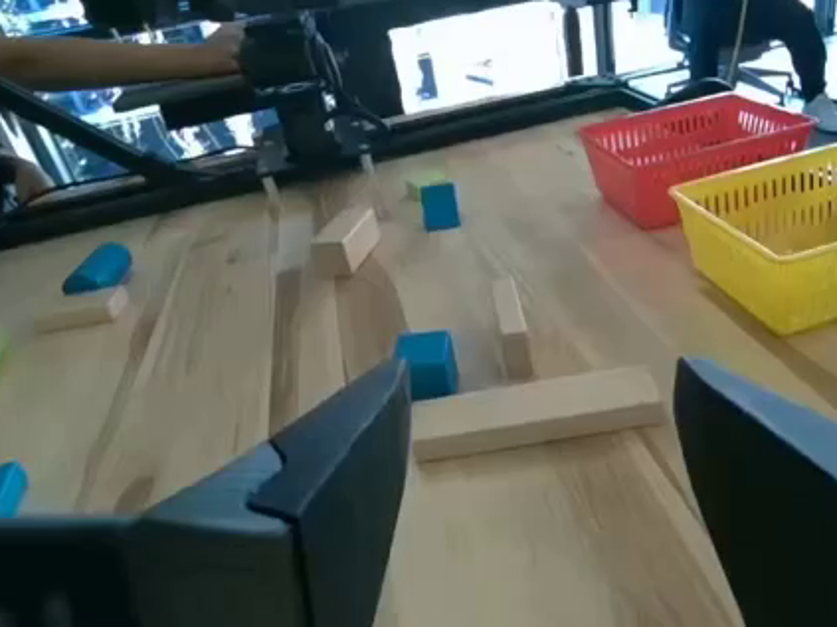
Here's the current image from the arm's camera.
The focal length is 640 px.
### If the rule is 'grab the wood block at (598, 402) unless it is closer to the camera than the small blue cube at (440, 200)', should the wood block at (598, 402) be grabbed?
no

### Does the blue block at (426, 349) sit sideways between the wood block at (598, 402) and the image's left edge?
yes

### Which edge of the image, right or left, should be trimmed inward to remove the blue block at (426, 349) while keeping the wood block at (598, 402)?
left

### Moving at the same steady speed straight from the camera, which could the gripper reach first, the small blue cube at (440, 200) or the blue block at (426, 349)?
the blue block

